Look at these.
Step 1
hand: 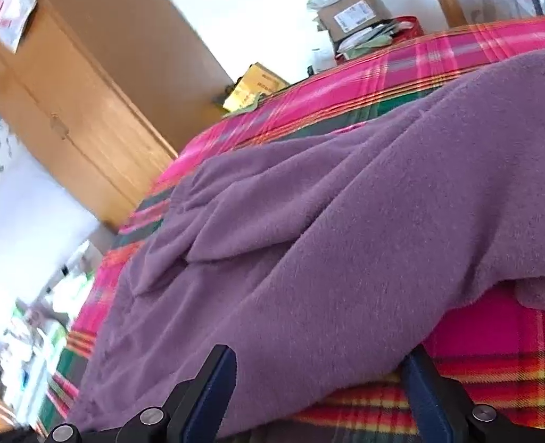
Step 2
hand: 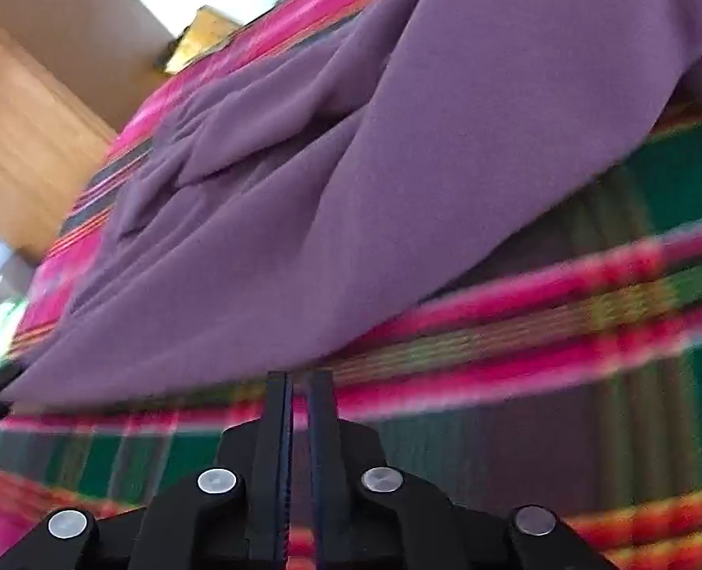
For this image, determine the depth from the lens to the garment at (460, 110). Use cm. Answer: approx. 15.0 centimeters
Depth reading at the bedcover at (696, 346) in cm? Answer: approx. 11.0 centimeters
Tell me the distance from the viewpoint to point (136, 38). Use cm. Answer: approx. 123.4 centimeters
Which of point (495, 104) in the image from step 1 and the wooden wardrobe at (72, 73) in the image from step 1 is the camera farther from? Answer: the wooden wardrobe at (72, 73) in the image from step 1
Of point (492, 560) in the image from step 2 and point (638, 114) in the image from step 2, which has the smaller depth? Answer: point (492, 560) in the image from step 2
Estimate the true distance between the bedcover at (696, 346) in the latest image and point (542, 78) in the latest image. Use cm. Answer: approx. 9.7 centimeters
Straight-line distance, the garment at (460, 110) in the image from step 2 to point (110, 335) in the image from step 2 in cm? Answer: approx. 19.7 centimeters
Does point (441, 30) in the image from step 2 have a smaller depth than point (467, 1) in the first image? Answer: yes
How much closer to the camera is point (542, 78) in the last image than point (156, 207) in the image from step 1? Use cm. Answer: 32.5 centimeters
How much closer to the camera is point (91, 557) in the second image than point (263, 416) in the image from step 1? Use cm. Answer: 6.4 centimeters
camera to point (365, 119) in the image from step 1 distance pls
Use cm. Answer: approx. 27.5 centimeters
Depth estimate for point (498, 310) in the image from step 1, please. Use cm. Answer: approx. 10.3 centimeters
